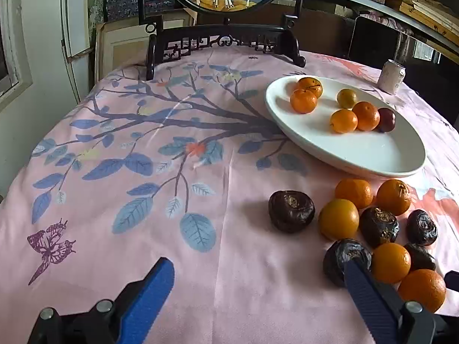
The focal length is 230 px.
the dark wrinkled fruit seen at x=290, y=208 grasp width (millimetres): 40
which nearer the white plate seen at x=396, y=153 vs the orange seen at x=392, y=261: orange
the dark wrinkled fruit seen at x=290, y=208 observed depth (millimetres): 191
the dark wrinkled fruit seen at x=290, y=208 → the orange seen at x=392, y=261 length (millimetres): 98
